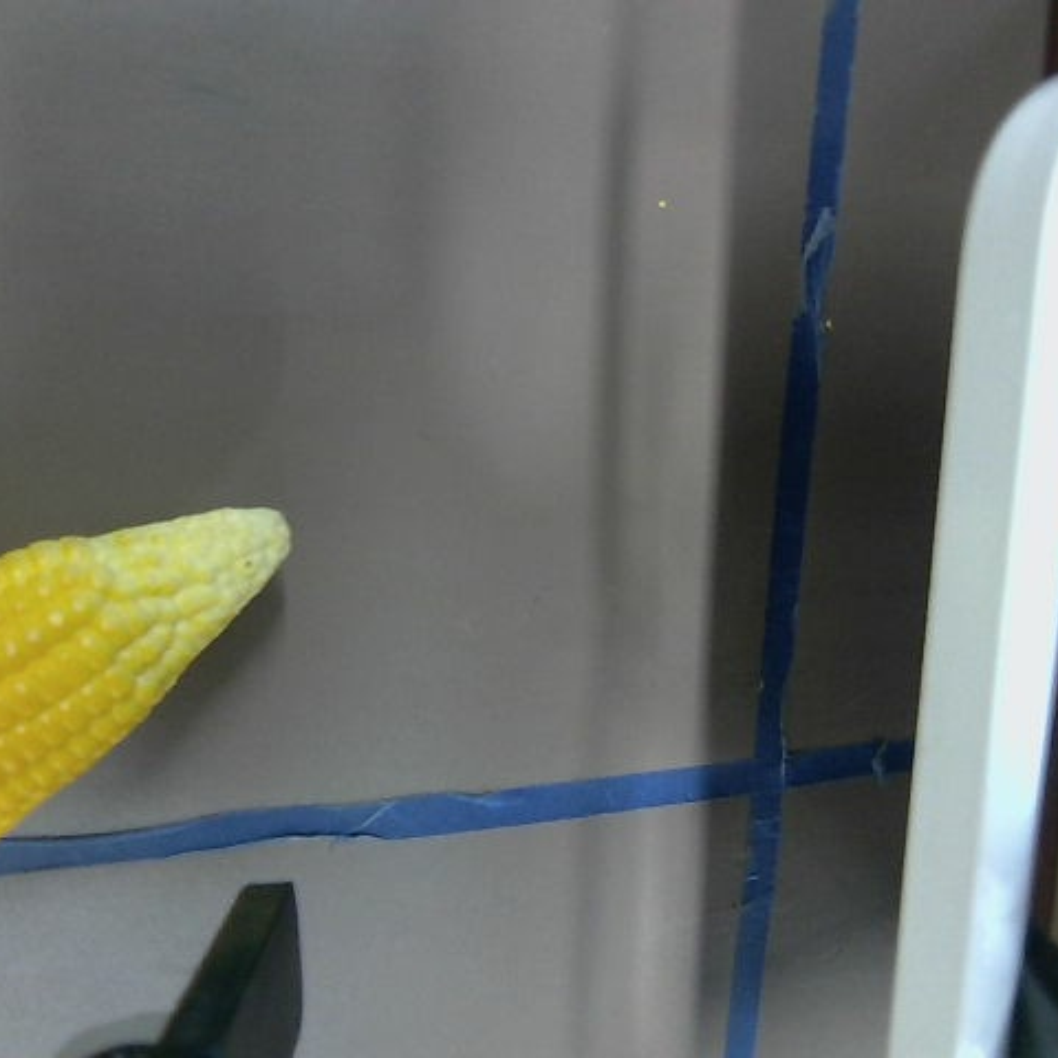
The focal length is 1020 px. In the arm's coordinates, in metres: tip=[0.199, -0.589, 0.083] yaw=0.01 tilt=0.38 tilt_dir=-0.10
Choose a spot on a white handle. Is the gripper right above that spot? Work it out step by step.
White handle: at (1003, 549)
Going straight down, the gripper lands at: (440, 723)
Gap right in the picture ~ 0.037 m
Gap up in the picture ~ 0.059 m
Picture right, in the arm's axes = (cos(yaw), sin(yaw)) = (cos(0.01), sin(0.01)) = (1.000, 0.010)
Picture up, in the arm's axes = (-sin(yaw), cos(yaw)) = (-0.010, 1.000)
Move = gap right * picture right + gap up * picture up = 0.037 * (1.000, 0.010) + 0.059 * (-0.010, 1.000) = (0.036, 0.059) m
Target = tip + move = (0.199, -0.589) + (0.036, 0.059) = (0.235, -0.530) m
Length of the move = sqrt(0.036**2 + 0.059**2) = 0.069 m
Lined up (within 0.02 m)? 0.069 >= 0.02, so no
